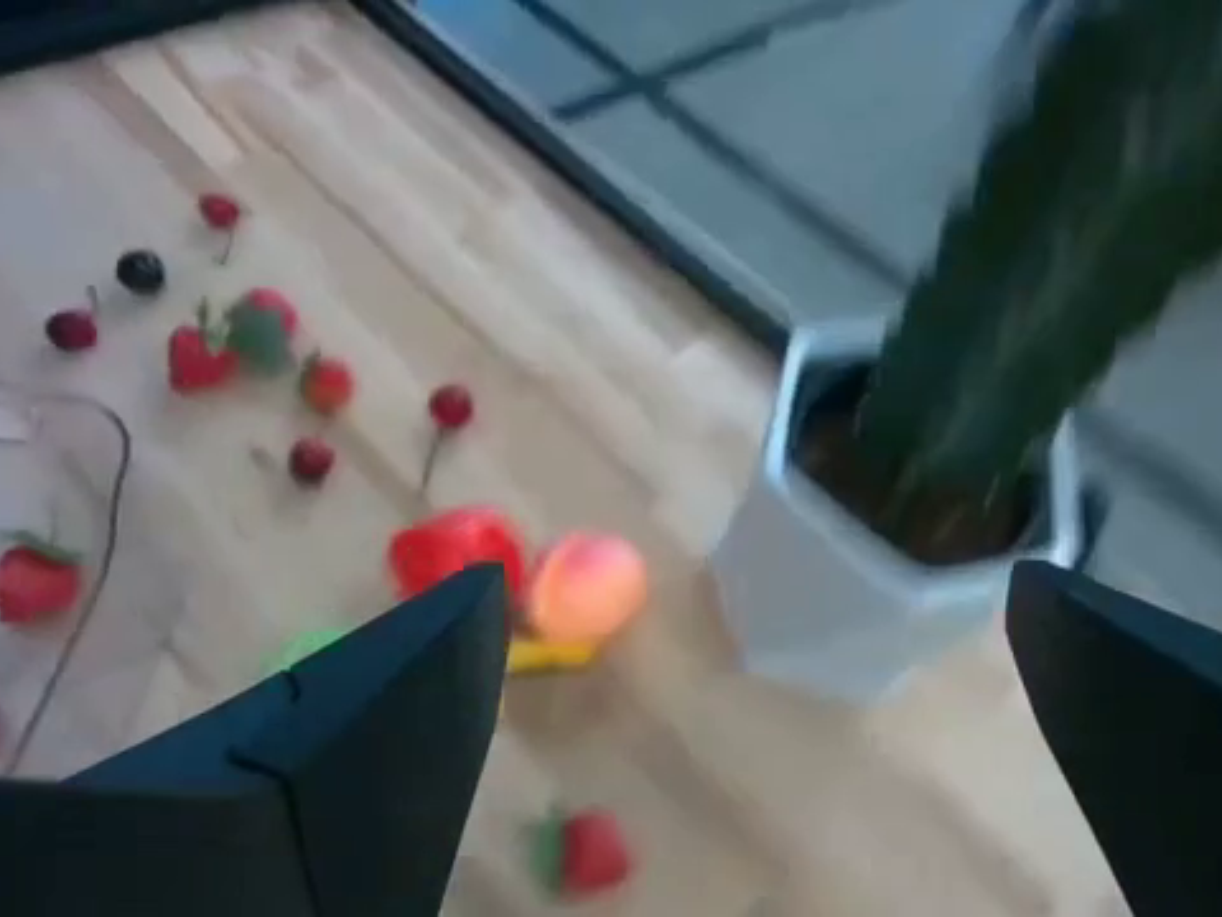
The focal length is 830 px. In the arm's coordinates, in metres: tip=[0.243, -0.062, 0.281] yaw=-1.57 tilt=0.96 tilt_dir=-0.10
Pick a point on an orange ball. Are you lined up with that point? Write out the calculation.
Orange ball: pixel (586, 594)
Spot straight below the gripper: (631, 874)
Gap right in the picture ≈ -0.029 m
Gap up in the picture ≈ 0.114 m
Picture right, in the arm's axes = (cos(yaw), sin(yaw)) = (cos(-1.57), sin(-1.57)) = (0.001, -1.000)
Picture up, in the arm's axes = (-sin(yaw), cos(yaw)) = (1.000, 0.001)
Move = gap right × picture right + gap up × picture up = -0.029 × (0.001, -1.000) + 0.114 × (1.000, 0.001) = (0.114, 0.029) m
Goal = tip + move = (0.243, -0.062) + (0.114, 0.029) = (0.357, -0.033) m
Distance to move = √(0.114² + 0.029²) = 0.118 m
Lined up (within 0.02 m)? 0.118 ≥ 0.02, so no
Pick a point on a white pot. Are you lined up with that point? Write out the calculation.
White pot: pixel (846, 612)
Spot straight below the gripper: (631, 874)
Gap right in the picture ≈ 0.075 m
Gap up in the picture ≈ 0.086 m
Picture right, in the arm's axes = (cos(yaw), sin(yaw)) = (cos(-1.57), sin(-1.57)) = (0.001, -1.000)
Picture up, in the arm's axes = (-sin(yaw), cos(yaw)) = (1.000, 0.001)
Move = gap right × picture right + gap up × picture up = 0.075 × (0.001, -1.000) + 0.086 × (1.000, 0.001) = (0.086, -0.075) m
Goal = tip + move = (0.243, -0.062) + (0.086, -0.075) = (0.329, -0.137) m
Distance to move = √(0.086² + (-0.075)²) = 0.114 m
Lined up (within 0.02 m)? 0.114 ≥ 0.02, so no
